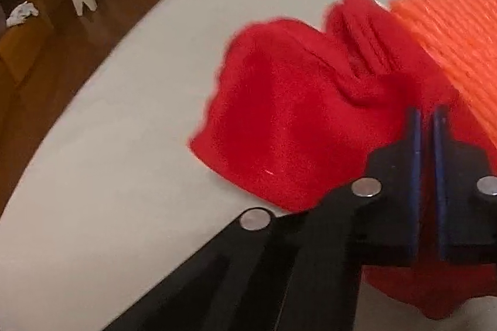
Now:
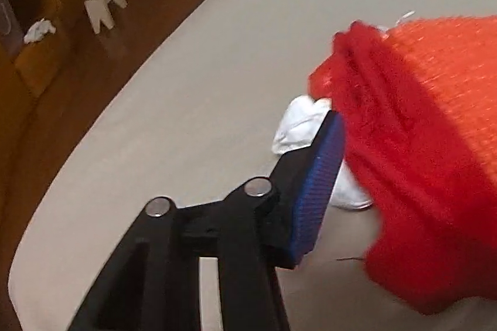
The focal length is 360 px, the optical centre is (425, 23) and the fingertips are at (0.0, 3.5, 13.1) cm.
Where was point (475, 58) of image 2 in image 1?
[483, 32]
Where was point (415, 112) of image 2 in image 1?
[421, 89]
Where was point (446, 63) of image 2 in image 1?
[454, 36]
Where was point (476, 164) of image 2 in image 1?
[491, 147]
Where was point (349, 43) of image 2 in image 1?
[344, 11]
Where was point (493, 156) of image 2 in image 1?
out of view
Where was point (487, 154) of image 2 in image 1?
out of view
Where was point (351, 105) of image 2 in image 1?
[347, 79]
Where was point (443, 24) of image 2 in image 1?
out of view
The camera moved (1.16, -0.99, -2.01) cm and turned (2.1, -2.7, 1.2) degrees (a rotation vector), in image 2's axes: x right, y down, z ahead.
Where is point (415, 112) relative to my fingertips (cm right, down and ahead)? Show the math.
Match in image 1: (421, 89)
Lens distortion: small
Corrected for the turn = (421, 89) rotated by (-2.1, 2.7, -1.2) degrees = (440, 103)
Parallax in x = 440 − 415 = 25 px
Pixels from centre = 440 − 425 = 15 px
Depth = (focal length × move right − pixels from centre × move ahead) / parallax = (360 × 1.16 − 15 × (-2.01)) / 25 = (417.6 − (-30.15)) / 25 = 447.75 / 25 = 17.9 cm
Right of the camera = (x − centre x) × depth / focal length = (415 − 425) × 17.9 / 360 = -0.5 cm
Down from the camera = (y − centre y) × depth / focal length = (112 − 23) × 17.9 / 360 = 4.4 cm
Offset = (right, down, depth) − fingertips = (-0.5, 4.4, 17.9) − (0.0, 3.5, 13.1) = (-0.5, 0.9, 4.8) cm
If I closed now, would that point be between the fingertips? no
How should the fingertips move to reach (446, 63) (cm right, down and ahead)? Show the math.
Match in image 1: (454, 36)
Lens distortion: small
Corrected for the turn = (454, 36) rotated by (-2.1, 2.7, -1.2) degrees = (472, 49)
Parallax in x = 472 − 446 = 26 px
Pixels from centre = 472 − 425 = 47 px
Depth = (focal length × move right − pixels from centre × move ahead) / parallax = (360 × 1.16 − 47 × (-2.01)) / 26 = (417.6 − (-94.47)) / 26 = 512.07 / 26 = 19.7 cm
Right of the camera = (x − centre x) × depth / focal length = (446 − 425) × 19.7 / 360 = 1.1 cm
Down from the camera = (y − centre y) × depth / focal length = (63 − 23) × 19.7 / 360 = 2.2 cm
Offset = (right, down, depth) − fingertips = (1.1, 2.2, 19.7) − (0.0, 3.5, 13.1) = (1.1, -1.3, 6.6) cm
If I closed now, would that point be between the fingertips? no
